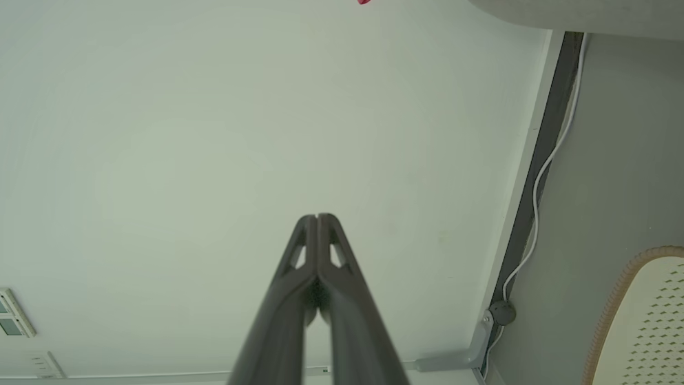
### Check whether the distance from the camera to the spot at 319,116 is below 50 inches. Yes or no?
yes

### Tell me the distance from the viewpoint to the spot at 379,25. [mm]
532 millimetres

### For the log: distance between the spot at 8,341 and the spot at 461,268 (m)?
1.077 metres

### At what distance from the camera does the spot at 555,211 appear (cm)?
65.5 centimetres

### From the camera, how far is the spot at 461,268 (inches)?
30.6 inches

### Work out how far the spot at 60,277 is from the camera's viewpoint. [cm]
64.3 centimetres

